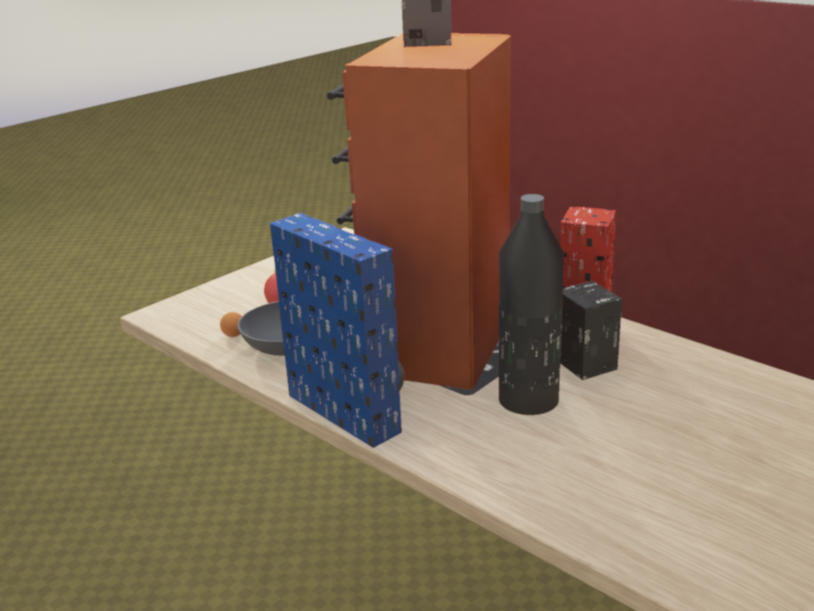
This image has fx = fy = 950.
Please identify which of point (x=346, y=315) and the ball at (x=230, y=324) is nearest the camera. -> Point (x=346, y=315).
Give me the direct distance from point (x=338, y=457) to point (x=315, y=385). -> Approximately 1.11 meters.
how far is it the bottle at (x=530, y=313) to the ball at (x=230, y=324) -> Approximately 0.55 meters.
Depth comparison between point (x=429, y=372) and point (x=338, y=457): which is farther? -> Point (x=338, y=457).
